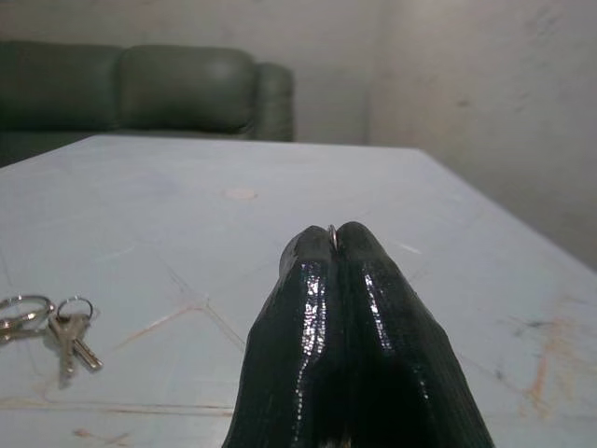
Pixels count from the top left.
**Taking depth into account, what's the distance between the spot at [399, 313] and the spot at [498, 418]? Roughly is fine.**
18 cm

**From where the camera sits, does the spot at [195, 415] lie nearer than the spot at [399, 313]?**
No

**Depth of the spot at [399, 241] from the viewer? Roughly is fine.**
39 cm

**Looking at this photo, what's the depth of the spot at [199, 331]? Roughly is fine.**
25 cm

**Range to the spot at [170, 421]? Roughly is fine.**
19 cm

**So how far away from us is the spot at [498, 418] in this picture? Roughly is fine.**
20 cm

